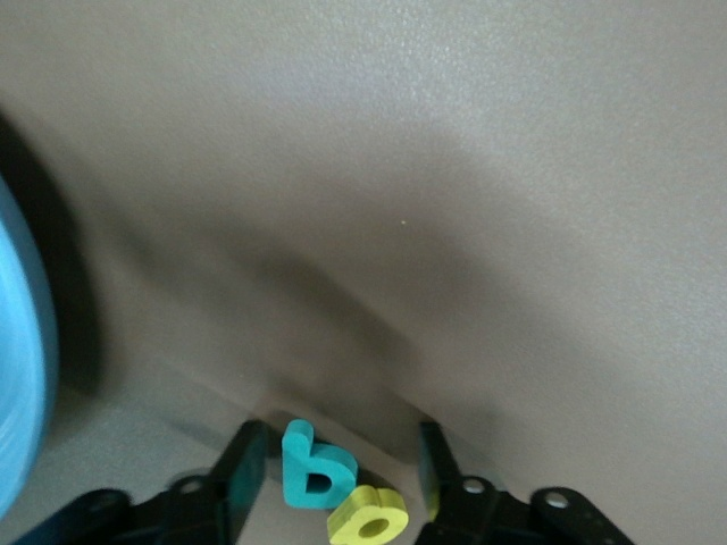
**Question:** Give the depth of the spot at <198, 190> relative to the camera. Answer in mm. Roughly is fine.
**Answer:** I'd estimate 127 mm.

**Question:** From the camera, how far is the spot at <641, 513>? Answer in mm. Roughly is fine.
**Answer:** I'd say 159 mm.

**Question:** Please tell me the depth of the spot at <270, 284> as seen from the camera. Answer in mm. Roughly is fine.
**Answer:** Close to 135 mm.

